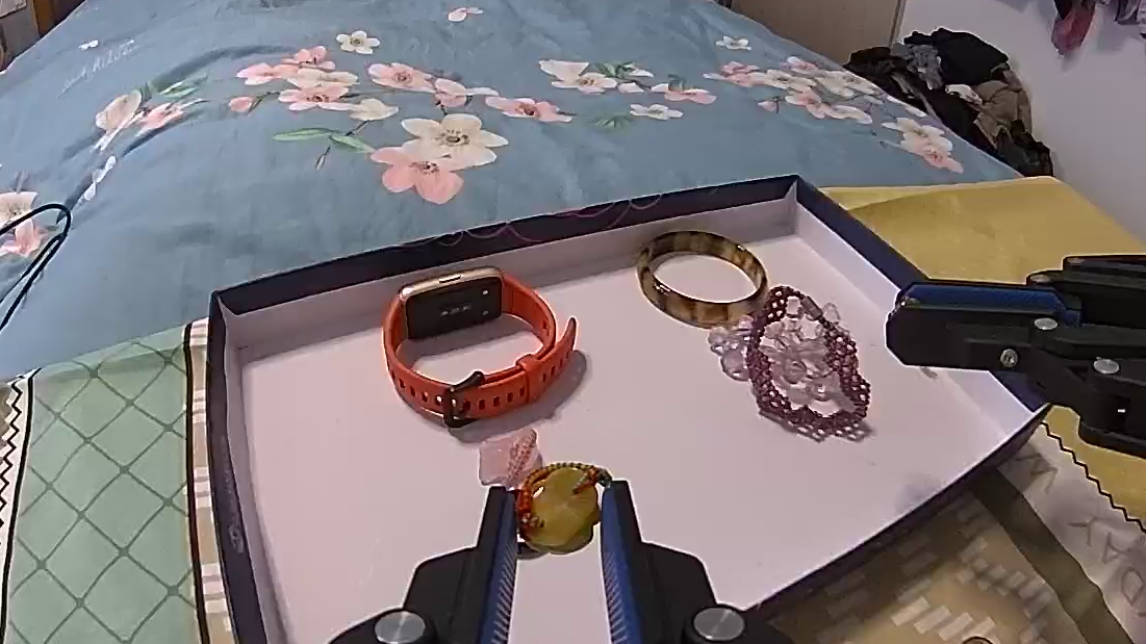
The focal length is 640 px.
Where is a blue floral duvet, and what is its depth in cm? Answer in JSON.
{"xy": [377, 71], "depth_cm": 69.7}
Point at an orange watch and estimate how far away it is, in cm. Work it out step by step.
Pixel: (440, 306)
Edge pixels: (388, 371), (554, 318)
Span in pixels = sqrt((554 - 388)^2 + (371 - 318)^2) = 174 px
Real span ≈ 6.8 cm
Depth = focal length * real span / span in pixels = 640 * 6.8 / 174 = 25.0 cm
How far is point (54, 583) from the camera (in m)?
0.159
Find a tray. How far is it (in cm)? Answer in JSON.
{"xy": [336, 489], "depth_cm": 20.4}
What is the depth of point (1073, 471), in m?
0.216
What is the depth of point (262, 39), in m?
0.720
